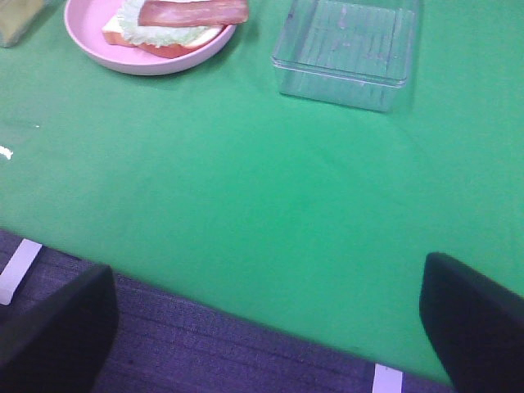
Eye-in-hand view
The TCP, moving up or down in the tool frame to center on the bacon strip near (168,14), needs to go 8.3 centimeters up.
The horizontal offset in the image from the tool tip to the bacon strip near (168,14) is 9.4 centimeters left.
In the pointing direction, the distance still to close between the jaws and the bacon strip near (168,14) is 38.2 centimeters.
